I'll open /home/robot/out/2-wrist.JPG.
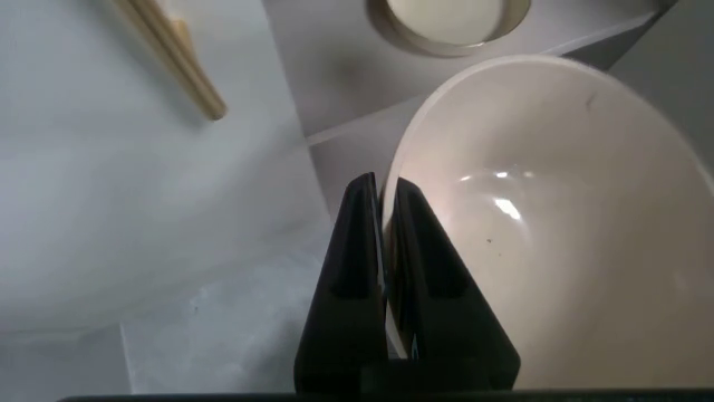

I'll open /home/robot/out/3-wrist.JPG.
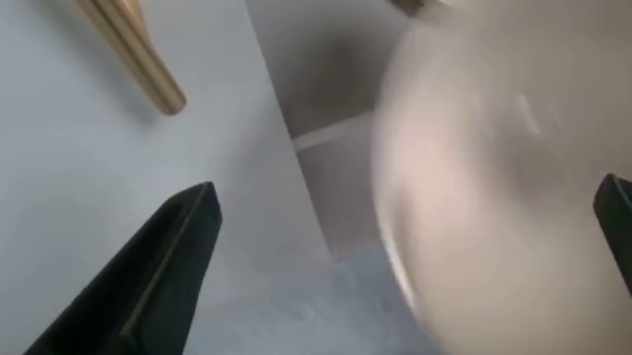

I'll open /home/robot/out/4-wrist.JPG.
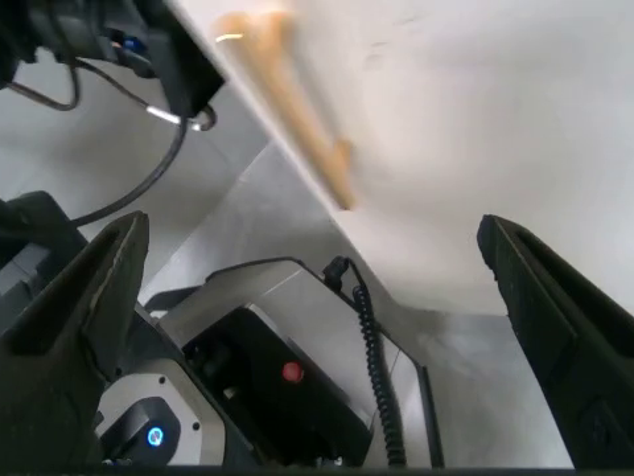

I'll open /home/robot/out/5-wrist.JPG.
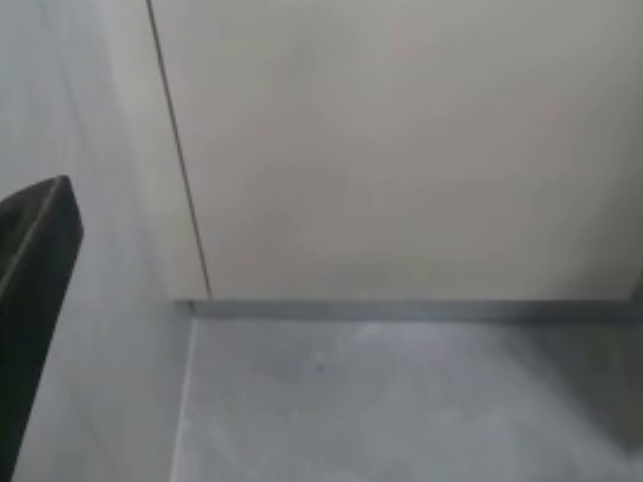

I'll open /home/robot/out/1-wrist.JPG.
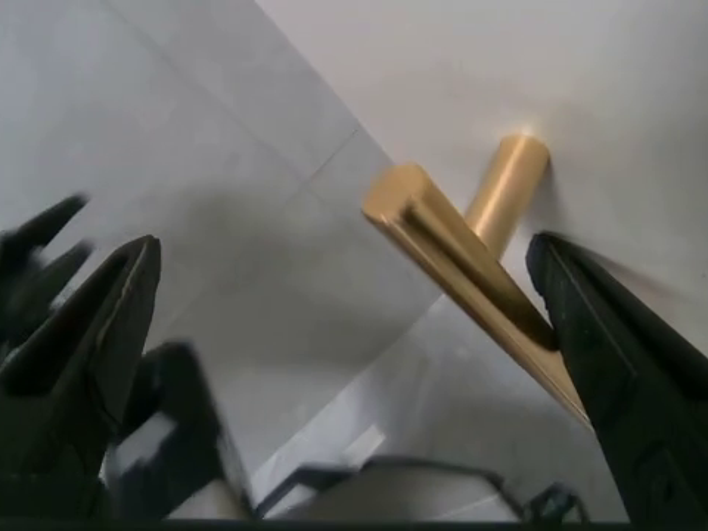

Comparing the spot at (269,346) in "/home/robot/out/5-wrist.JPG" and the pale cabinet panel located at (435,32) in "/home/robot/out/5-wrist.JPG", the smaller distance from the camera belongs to the pale cabinet panel located at (435,32) in "/home/robot/out/5-wrist.JPG".
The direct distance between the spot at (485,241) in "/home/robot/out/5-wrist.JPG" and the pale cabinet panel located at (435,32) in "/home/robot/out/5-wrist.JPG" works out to 22.8 centimeters.
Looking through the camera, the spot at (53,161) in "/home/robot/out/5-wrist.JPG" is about 40.4 centimeters away.
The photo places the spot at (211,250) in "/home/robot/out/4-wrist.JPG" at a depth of 95.5 centimeters.
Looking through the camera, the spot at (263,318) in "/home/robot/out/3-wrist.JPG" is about 65.7 centimeters away.
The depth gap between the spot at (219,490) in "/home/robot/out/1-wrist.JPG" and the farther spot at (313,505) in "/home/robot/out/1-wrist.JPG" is 29.7 centimeters.
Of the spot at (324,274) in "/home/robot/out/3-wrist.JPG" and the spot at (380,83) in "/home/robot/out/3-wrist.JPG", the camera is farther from the spot at (324,274) in "/home/robot/out/3-wrist.JPG".
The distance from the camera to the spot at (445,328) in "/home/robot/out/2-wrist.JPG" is 6.8 centimeters.
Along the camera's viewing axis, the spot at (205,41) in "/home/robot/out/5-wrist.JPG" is 50.7 centimeters out.
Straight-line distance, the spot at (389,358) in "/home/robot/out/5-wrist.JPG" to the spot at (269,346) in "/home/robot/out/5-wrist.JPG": 12.1 centimeters.
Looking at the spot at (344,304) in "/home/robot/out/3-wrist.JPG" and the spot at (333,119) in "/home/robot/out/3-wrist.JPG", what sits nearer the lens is the spot at (333,119) in "/home/robot/out/3-wrist.JPG".
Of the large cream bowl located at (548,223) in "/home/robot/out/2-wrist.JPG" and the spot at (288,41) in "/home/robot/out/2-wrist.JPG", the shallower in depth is the large cream bowl located at (548,223) in "/home/robot/out/2-wrist.JPG".
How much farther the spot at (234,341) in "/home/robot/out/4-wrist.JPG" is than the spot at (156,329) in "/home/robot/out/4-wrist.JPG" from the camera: 14.9 centimeters.
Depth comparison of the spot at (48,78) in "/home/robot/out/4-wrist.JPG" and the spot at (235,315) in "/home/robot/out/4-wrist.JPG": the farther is the spot at (235,315) in "/home/robot/out/4-wrist.JPG".
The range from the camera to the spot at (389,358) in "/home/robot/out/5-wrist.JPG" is 78.3 centimeters.
